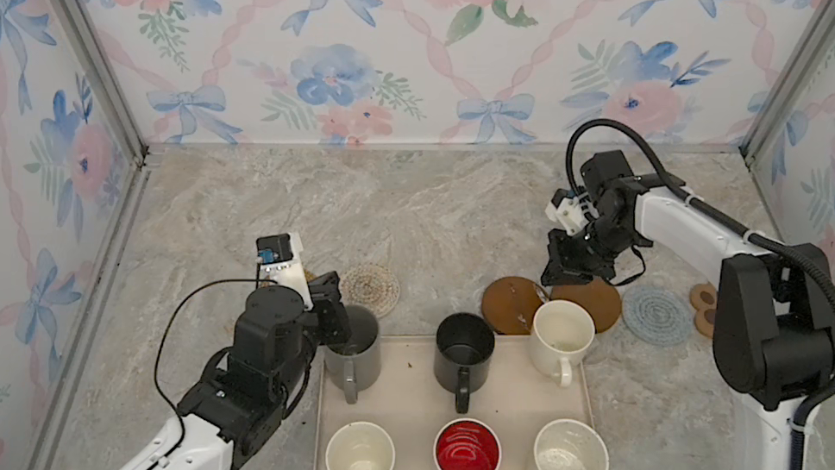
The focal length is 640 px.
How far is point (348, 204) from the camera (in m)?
1.145
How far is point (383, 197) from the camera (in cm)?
116.1
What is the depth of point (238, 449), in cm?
59.0
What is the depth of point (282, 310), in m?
0.625
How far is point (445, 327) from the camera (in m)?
0.884
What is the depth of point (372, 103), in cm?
118.8
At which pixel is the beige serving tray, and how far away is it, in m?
(517, 399), 0.918 m
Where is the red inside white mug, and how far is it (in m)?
(467, 451), 0.854 m
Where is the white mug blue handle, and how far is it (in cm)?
(360, 458), 84.4 cm
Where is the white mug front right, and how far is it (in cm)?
(569, 458), 85.3 cm
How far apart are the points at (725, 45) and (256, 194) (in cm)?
85.2
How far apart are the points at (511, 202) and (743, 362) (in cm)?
60.8
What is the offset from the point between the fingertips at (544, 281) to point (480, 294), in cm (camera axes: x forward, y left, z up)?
2.6, 9.6, -2.3
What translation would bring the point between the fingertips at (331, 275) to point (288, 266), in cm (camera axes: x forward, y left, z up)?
-10.8, 3.6, 2.0
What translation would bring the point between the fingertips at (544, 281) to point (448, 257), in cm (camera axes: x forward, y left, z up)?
7.3, 14.4, 3.3
